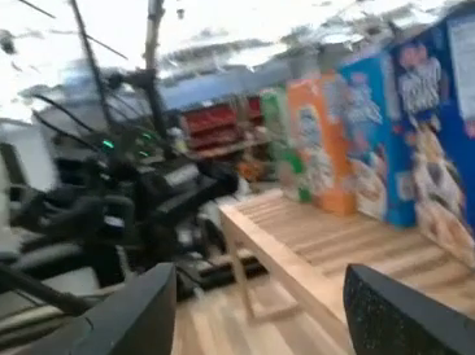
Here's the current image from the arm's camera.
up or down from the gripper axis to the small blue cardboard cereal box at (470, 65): up
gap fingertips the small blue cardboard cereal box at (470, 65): 0.15 m
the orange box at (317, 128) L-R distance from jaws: right by 0.07 m
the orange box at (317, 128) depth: 0.36 m
